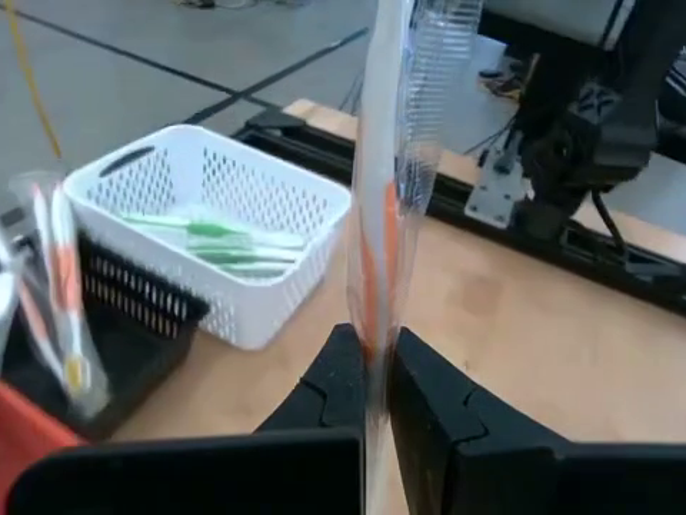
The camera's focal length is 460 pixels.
The scene depth at point column 473, row 233 is 52.9 cm.
Seen from the camera, point column 339, row 46 lies at a depth of 360.2 cm.
The scene depth at point column 469, row 457 is 5.5 cm.
The camera is separated from point column 223, row 238 by 40.4 cm.
Looking through the camera, point column 5, row 55 is about 256.7 cm away.
